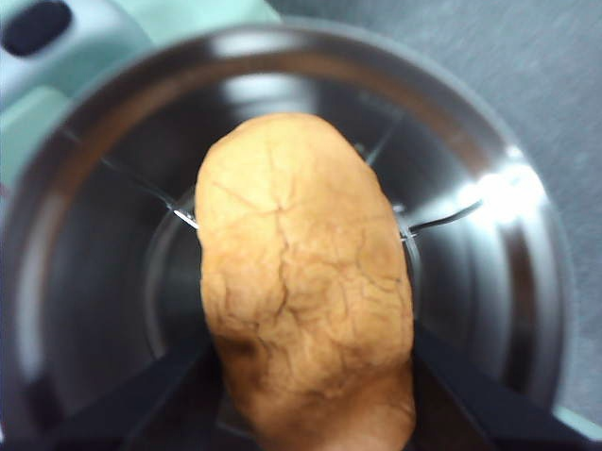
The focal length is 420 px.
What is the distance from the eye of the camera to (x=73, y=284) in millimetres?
134

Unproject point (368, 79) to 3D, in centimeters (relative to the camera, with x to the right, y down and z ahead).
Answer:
(2.1, -4.5, 13.0)

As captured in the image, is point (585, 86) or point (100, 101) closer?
point (100, 101)

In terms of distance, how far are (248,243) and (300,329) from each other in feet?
0.071

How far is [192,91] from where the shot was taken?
130mm

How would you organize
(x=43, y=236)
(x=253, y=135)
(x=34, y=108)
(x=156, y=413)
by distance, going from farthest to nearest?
(x=34, y=108) → (x=43, y=236) → (x=253, y=135) → (x=156, y=413)

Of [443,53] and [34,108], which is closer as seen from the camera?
[34,108]

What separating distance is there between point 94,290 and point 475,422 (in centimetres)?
11.9

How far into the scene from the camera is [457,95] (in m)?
0.128

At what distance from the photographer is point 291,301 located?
9.0cm

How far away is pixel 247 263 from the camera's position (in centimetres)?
9.2

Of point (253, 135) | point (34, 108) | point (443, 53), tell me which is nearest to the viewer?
point (253, 135)

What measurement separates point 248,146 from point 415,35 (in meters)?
0.227

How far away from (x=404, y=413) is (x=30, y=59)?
0.146m

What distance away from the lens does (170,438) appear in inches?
3.22

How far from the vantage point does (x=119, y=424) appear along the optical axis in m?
0.071

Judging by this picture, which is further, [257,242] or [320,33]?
[320,33]

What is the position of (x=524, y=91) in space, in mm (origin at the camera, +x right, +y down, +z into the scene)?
(147, -89, 279)

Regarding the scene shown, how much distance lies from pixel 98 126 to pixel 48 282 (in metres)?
0.048

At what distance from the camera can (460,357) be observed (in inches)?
3.65

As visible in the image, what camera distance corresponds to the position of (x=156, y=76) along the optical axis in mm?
122

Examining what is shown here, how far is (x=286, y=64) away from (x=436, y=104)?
47 millimetres

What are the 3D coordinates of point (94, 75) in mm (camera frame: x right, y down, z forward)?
(-72, -53, 152)
